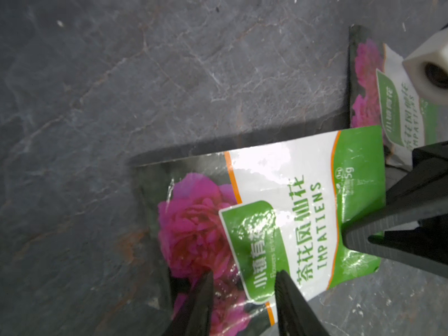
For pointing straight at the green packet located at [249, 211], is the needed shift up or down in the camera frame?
up

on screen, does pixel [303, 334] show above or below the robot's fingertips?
below

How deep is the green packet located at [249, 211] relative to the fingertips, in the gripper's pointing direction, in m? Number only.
0.017

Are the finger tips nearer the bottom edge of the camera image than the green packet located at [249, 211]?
yes

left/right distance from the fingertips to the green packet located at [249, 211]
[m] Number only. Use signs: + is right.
0.003

